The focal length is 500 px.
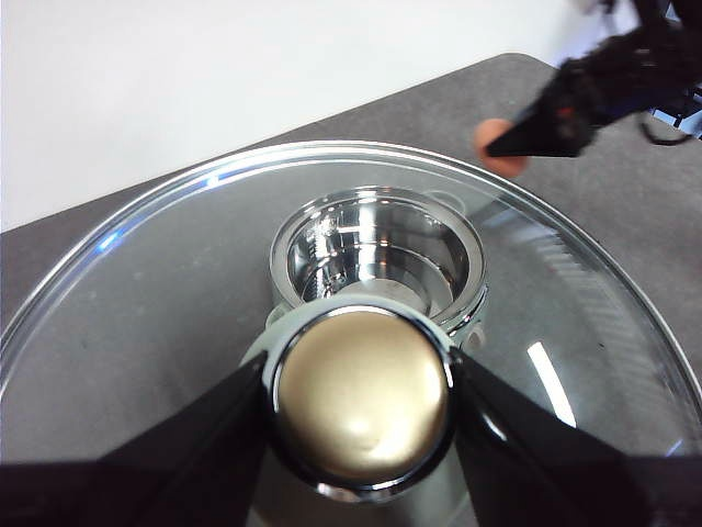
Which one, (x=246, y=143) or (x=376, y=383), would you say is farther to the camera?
(x=246, y=143)

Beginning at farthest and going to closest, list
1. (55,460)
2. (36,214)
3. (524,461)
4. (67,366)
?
(36,214), (67,366), (55,460), (524,461)

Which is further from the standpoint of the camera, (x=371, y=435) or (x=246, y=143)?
(x=246, y=143)

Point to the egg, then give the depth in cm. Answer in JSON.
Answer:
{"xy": [490, 133], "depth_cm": 47.0}

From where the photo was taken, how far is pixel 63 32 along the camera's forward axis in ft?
2.074

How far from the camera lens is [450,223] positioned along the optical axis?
1.886 feet

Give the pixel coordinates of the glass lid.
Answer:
(166, 298)

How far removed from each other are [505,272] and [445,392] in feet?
2.011

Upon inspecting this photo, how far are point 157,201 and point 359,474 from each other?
0.514ft

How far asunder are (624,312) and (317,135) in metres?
0.800

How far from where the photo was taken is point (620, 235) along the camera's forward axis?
0.745 meters

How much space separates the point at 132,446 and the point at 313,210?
48.3 cm

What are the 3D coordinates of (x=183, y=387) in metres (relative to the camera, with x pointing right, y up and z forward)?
(-0.204, -0.143, 0.583)

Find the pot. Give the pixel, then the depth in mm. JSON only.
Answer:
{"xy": [378, 258], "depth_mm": 606}

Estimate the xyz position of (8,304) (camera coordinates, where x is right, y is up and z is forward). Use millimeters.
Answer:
(-469, -54, 668)

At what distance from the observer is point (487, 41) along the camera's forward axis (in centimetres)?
109.8

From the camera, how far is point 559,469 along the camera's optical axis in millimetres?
73

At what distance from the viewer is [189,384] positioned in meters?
0.584

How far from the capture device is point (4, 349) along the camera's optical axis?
17.5 centimetres

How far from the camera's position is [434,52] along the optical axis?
1031 mm
